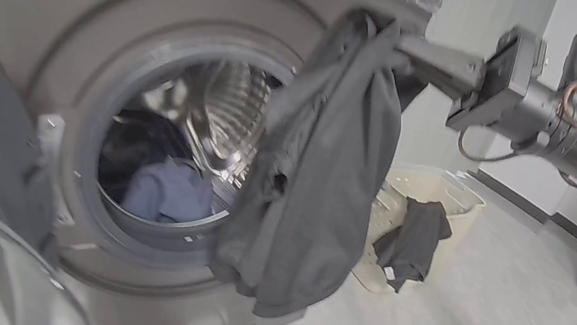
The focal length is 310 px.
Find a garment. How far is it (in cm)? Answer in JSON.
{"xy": [289, 242], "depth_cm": 25.4}
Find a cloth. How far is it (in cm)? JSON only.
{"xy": [406, 248], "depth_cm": 80.4}
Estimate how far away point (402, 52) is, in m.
0.222
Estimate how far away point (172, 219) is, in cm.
50.2
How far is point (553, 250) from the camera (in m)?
1.797
